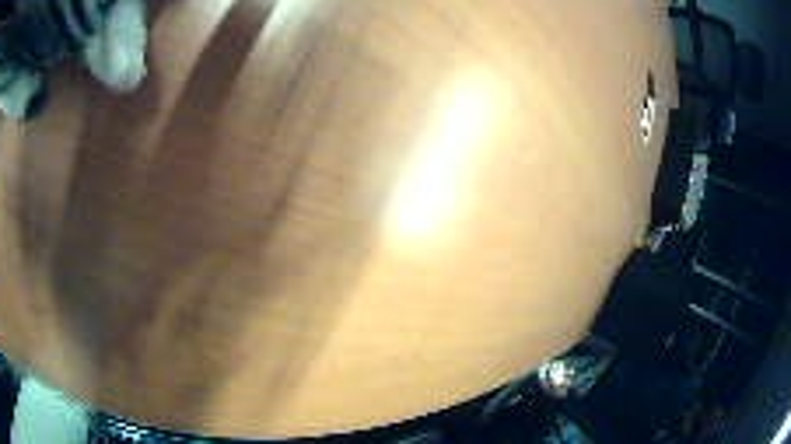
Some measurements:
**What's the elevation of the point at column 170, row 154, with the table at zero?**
0.0 centimeters

